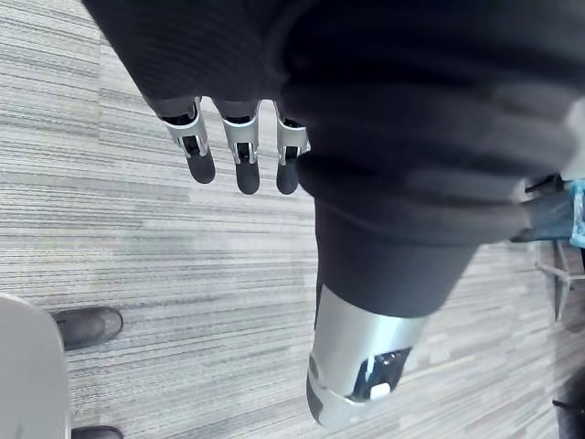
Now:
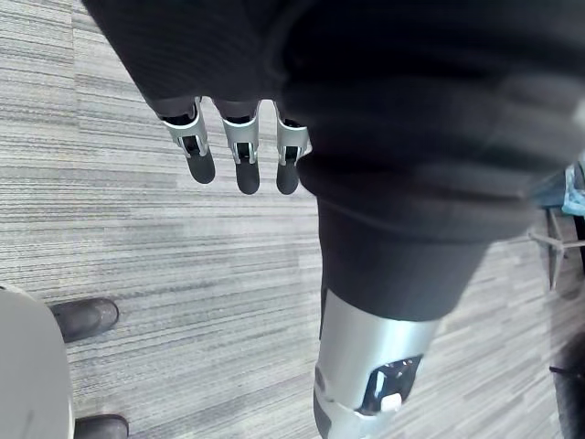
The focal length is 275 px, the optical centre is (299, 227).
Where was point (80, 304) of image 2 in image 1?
[85, 311]
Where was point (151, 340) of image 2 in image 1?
[152, 352]
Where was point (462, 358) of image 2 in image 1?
[465, 388]
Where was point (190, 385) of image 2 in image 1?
[188, 401]
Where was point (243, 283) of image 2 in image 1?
[247, 298]
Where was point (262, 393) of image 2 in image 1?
[260, 414]
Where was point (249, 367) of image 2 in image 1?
[249, 385]
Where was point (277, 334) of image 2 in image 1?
[278, 352]
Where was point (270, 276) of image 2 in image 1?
[274, 293]
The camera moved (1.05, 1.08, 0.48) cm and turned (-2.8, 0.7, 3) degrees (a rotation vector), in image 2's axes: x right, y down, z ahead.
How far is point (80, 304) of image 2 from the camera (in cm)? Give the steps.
Same point in image 1: (85, 311)
Lens distortion: small
Corrected for the turn = (85, 311) rotated by (2.8, -0.7, -3) degrees = (87, 308)
Shift in x = 87 - 80 = 7 px, too small to triangulate
Depth ~ 46.6 cm
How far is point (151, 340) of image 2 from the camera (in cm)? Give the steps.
Same point in image 1: (152, 352)
Lens distortion: small
Corrected for the turn = (152, 352) rotated by (2.8, -0.7, -3) degrees = (157, 344)
Shift in x = 157 - 151 = 6 px, too small to triangulate
Depth ~ 51.4 cm
